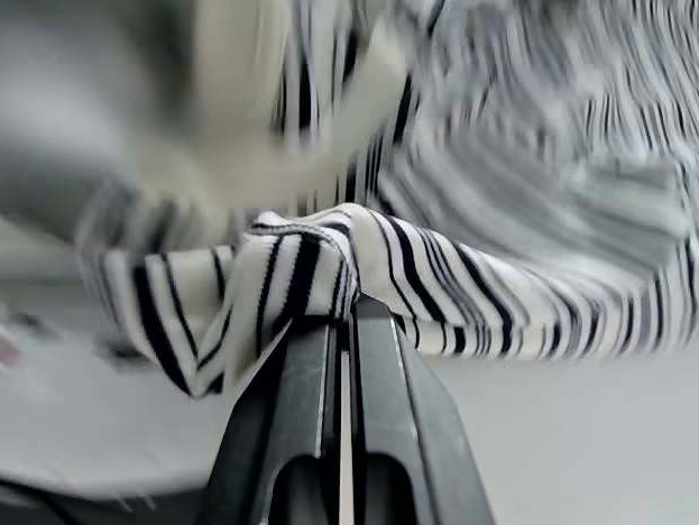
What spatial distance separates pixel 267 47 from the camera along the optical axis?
5.82 inches

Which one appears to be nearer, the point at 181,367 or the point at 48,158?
the point at 181,367

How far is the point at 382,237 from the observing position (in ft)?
0.39

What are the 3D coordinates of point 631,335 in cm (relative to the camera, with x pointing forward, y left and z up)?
(16.8, -14.1, -3.7)

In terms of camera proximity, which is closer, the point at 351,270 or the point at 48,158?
the point at 351,270

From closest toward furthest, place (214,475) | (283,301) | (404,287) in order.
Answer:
(214,475) < (283,301) < (404,287)

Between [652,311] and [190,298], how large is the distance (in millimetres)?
209

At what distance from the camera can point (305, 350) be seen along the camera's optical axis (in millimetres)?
68

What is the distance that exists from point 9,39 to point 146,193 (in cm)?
6.7

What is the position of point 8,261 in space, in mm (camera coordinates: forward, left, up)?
(122, 123, 0)

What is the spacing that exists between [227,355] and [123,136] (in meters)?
0.11

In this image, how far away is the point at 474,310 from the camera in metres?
0.13

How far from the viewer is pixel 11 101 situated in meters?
0.12

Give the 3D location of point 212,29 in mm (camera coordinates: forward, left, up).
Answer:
(143, 55, 94)

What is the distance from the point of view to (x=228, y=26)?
0.14 m

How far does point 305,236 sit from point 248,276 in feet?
0.06

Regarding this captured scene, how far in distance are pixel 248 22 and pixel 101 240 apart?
4.06 inches

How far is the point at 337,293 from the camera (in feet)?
0.26

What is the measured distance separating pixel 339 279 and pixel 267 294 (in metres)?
0.02

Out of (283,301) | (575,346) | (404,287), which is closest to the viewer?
(283,301)

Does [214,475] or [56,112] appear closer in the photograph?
[214,475]

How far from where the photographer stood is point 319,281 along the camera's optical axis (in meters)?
0.08

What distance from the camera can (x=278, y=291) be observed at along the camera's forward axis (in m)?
0.08
